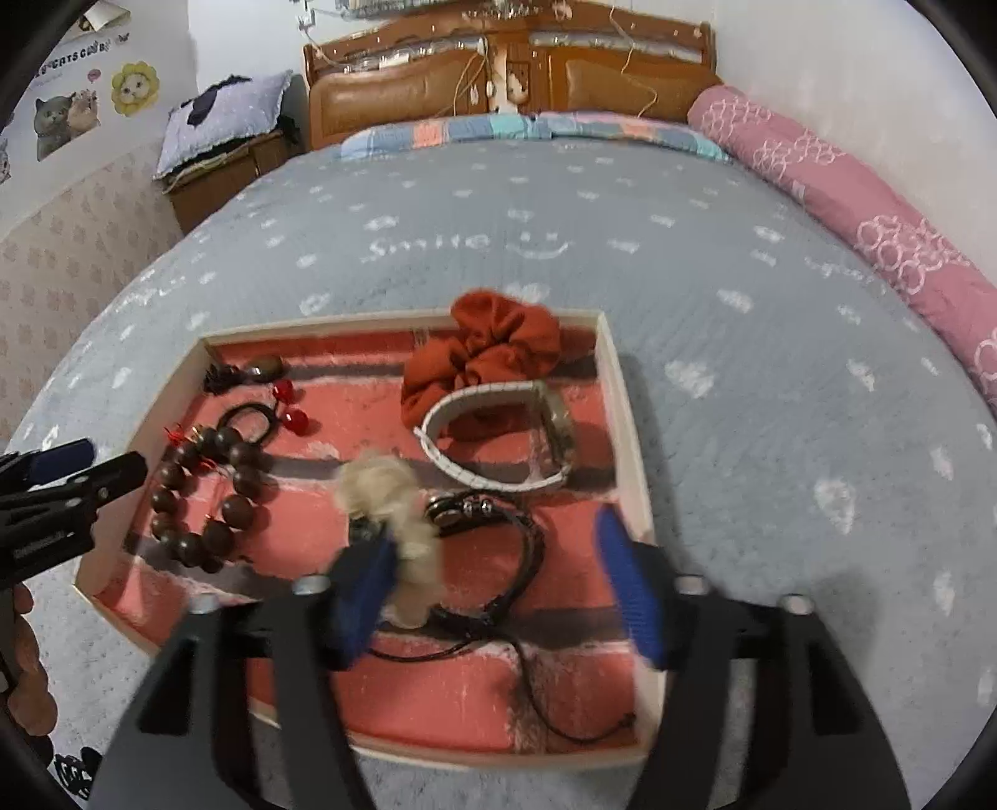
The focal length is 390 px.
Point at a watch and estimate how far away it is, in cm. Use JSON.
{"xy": [534, 392], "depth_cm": 18.6}
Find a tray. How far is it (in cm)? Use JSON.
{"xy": [458, 713], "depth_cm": 11.8}
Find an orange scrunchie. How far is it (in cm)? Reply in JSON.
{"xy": [506, 341], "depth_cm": 21.6}
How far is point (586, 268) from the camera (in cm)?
34.5
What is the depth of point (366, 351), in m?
0.258
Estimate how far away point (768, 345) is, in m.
0.259
